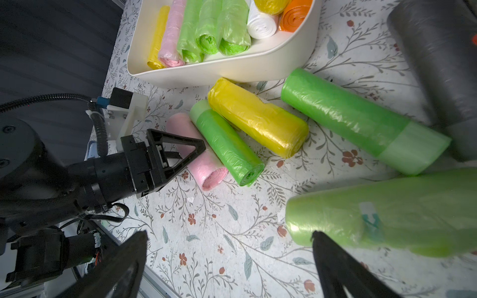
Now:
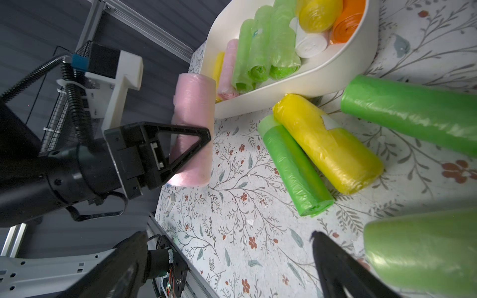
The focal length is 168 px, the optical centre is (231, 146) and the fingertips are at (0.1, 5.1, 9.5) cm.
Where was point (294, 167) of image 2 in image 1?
[229, 142]
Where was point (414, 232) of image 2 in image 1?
[320, 205]
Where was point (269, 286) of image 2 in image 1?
[205, 256]
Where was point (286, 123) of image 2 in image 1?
[222, 107]
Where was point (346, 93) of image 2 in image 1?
[286, 83]
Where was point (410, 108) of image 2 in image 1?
[331, 105]
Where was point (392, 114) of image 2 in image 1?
[318, 108]
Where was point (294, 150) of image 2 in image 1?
[228, 130]
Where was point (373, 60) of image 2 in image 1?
[310, 55]
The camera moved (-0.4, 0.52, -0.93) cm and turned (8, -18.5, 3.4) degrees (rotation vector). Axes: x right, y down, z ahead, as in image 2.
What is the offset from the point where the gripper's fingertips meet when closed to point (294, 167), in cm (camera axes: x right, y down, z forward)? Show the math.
Match in image 1: (229, 142)
Lens distortion: small
Without the rotation = (229, 142) rotated by (-8, 18.5, -3.4) degrees = (286, 165)
Parallax in x = 286 − 294 = -8 px, too small to triangulate
Depth ≈ 21.8 cm
Right of the camera ≈ 8.3 cm
Down from the camera ≈ 2.6 cm
From the fingertips = (right, down, depth) − fingertips = (8.3, 2.6, 21.8) − (0.1, 5.1, 9.5) = (8.2, -2.5, 12.3) cm
Would closing now pinch that exact spot? no
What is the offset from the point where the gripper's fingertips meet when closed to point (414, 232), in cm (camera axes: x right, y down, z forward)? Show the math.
Match in image 1: (320, 205)
Lens distortion: small
Without the rotation = (320, 205) rotated by (-8, 18.5, -3.4) degrees = (425, 246)
Parallax in y = 246 − 232 = 14 px
Pixels from centre = 246 − 146 = 100 px
Depth = (focal length × move down − pixels from centre × move ahead) ÷ parallax = (168 × 0.52 − 100 × (-0.93)) ÷ 14 = (87.36 − (-93)) ÷ 14 = 180.36 ÷ 14 = 12.9 cm
Right of the camera ≈ 14.2 cm
Down from the camera ≈ 6.2 cm
From the fingertips = (right, down, depth) − fingertips = (14.2, 6.2, 12.9) − (0.1, 5.1, 9.5) = (14.1, 1.1, 3.4) cm
Would closing now pinch that exact spot? no
